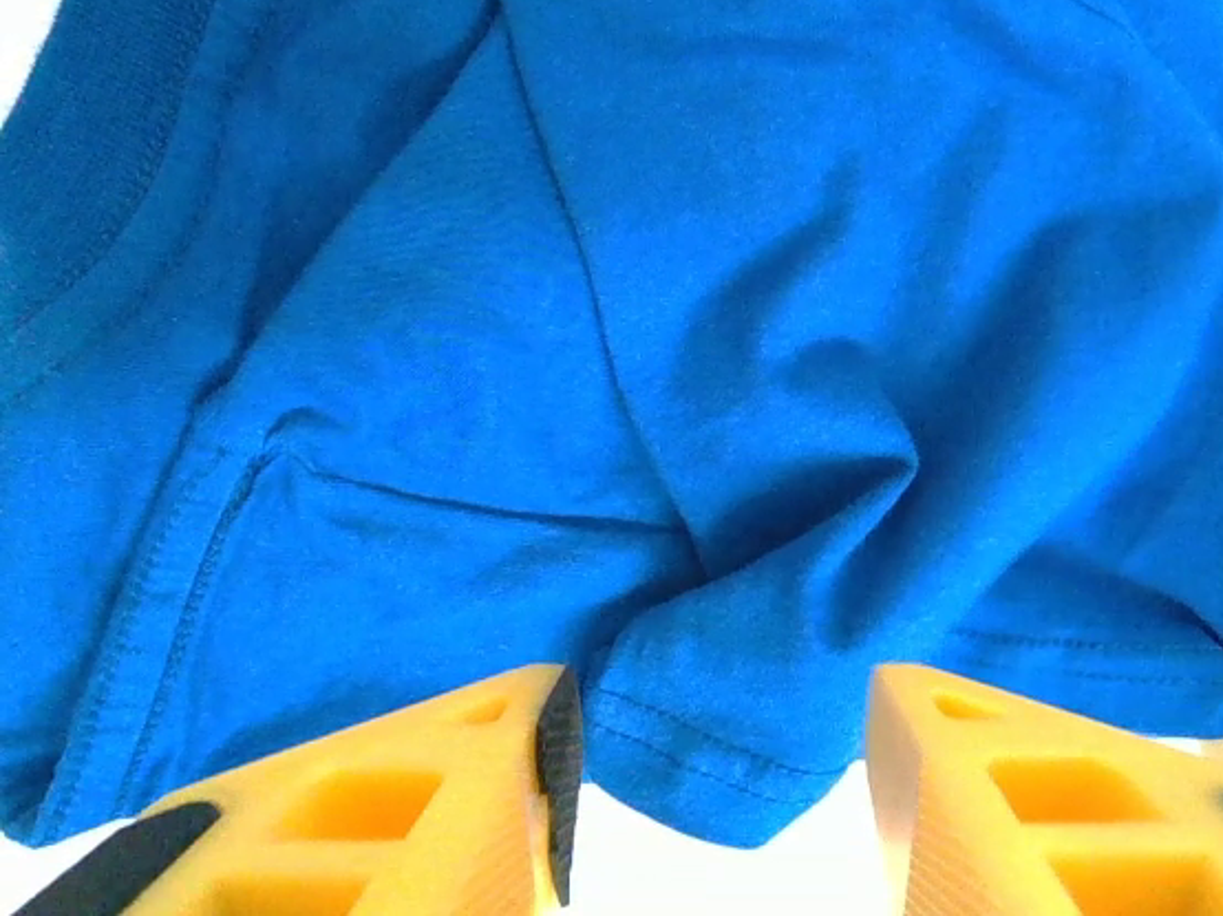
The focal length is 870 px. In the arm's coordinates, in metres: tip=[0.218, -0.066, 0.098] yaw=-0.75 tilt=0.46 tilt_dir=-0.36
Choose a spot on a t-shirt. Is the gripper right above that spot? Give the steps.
T-shirt: pixel (839, 299)
Spot straight below the gripper: (545, 469)
Offset right in the image ≈ 0.059 m
Offset up in the image ≈ 0.028 m
Image right, in the arm's axes = (cos(yaw), sin(yaw)) = (cos(-0.75), sin(-0.75)) = (0.732, -0.682)
Image up, in the arm's axes = (-sin(yaw), cos(yaw)) = (0.682, 0.732)
Move = offset right × image right + offset up × image up = 0.059 × (0.732, -0.682) + 0.028 × (0.682, 0.732) = (0.062, -0.020) m
Target = tip + move = (0.218, -0.066) + (0.062, -0.020) = (0.280, -0.086) m
Distance to move = √(0.062² + (-0.020)²) = 0.065 m
Lined up (within 0.02 m)? 0.065 ≥ 0.02, so no
